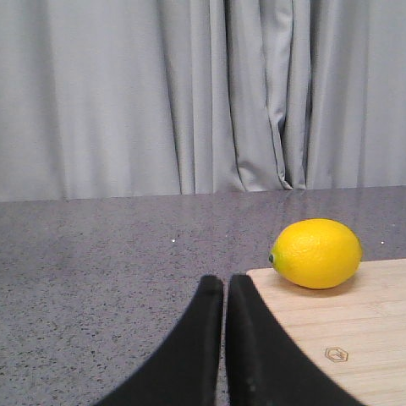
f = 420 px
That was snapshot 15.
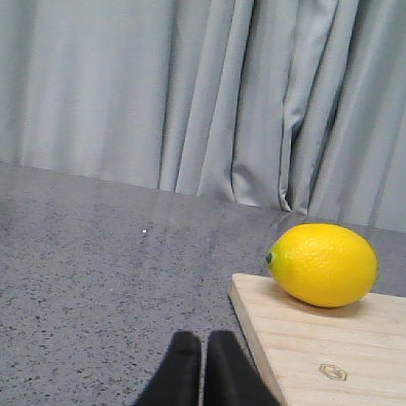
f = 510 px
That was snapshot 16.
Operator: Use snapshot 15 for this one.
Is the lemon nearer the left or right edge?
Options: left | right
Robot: right
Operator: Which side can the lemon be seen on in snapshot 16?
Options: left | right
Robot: right
